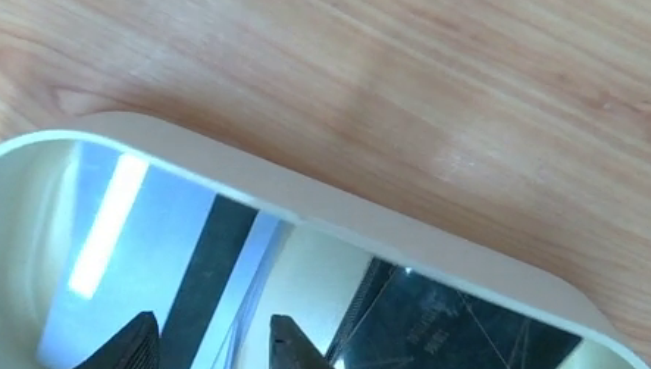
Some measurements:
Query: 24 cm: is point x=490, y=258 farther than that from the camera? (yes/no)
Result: No
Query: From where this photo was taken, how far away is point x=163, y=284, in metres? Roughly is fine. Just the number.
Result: 0.18
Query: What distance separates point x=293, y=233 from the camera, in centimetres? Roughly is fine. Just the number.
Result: 19
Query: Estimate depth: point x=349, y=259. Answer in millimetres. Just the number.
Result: 188
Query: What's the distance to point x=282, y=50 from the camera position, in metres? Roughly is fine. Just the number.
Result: 0.18
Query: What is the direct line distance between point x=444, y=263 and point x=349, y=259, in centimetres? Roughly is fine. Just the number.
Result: 5
